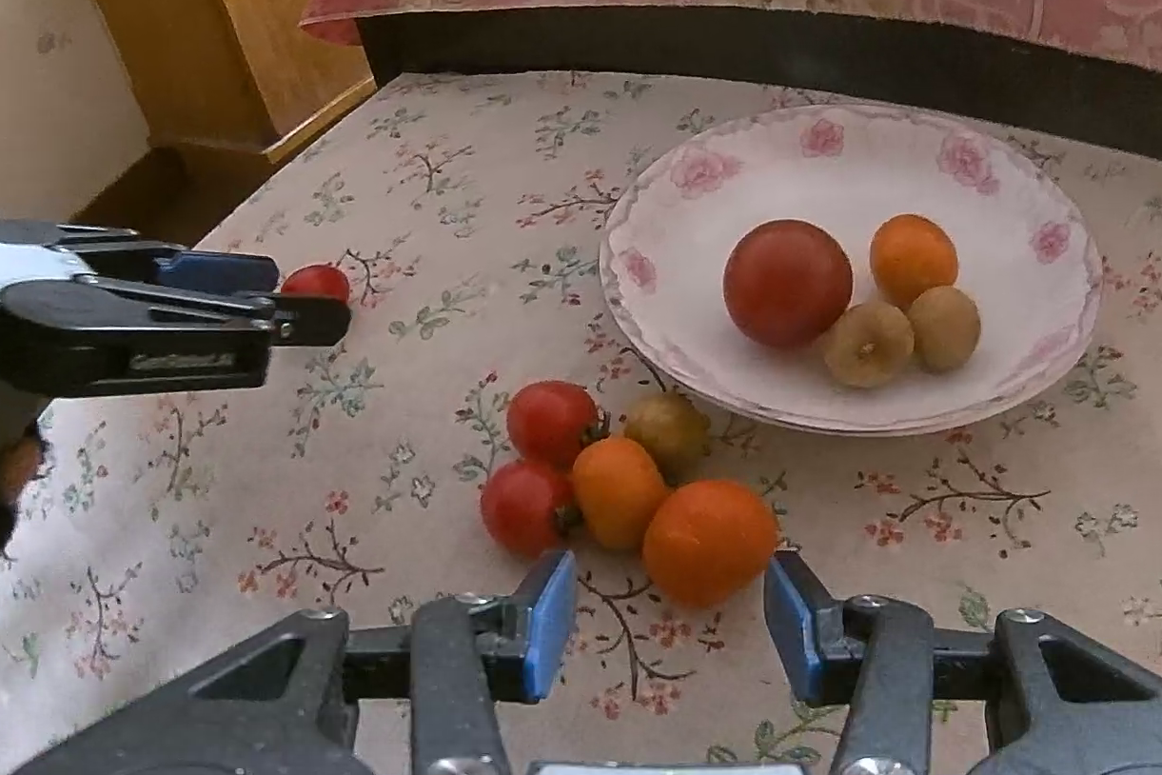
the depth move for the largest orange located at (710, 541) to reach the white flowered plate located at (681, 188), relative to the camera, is farther
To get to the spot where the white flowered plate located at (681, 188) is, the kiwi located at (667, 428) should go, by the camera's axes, 6 mm right, 96 mm up and 74 mm forward.
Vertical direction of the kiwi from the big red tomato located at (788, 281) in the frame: down
